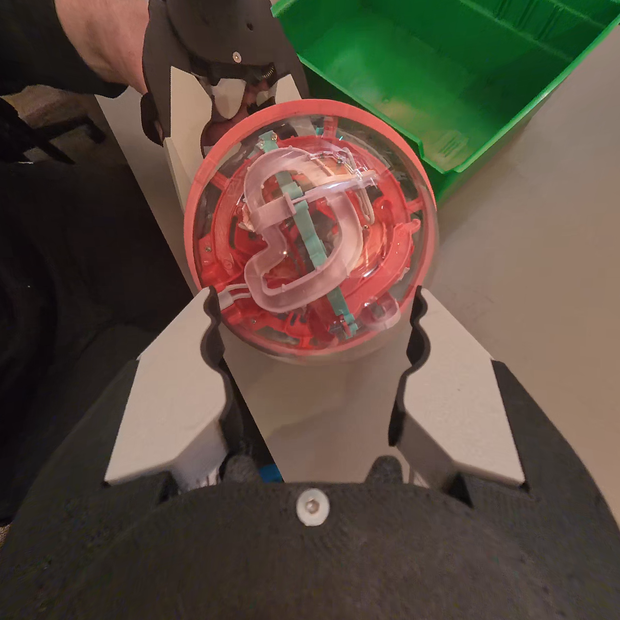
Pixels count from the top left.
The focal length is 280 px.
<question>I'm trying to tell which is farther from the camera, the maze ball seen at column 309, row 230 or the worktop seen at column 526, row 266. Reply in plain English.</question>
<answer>The worktop, by depth.</answer>
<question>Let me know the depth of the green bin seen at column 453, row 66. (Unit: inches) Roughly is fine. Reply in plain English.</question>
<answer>Looks like 13 inches.</answer>
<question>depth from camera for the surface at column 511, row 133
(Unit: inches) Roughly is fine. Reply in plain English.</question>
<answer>Somewhere near 9 inches.</answer>
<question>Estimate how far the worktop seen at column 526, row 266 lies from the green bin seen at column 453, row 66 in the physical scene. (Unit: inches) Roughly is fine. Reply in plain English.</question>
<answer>That's roughly 10 inches.</answer>
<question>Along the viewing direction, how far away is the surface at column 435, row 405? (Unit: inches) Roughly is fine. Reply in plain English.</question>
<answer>Roughly 3 inches from the viewpoint.</answer>
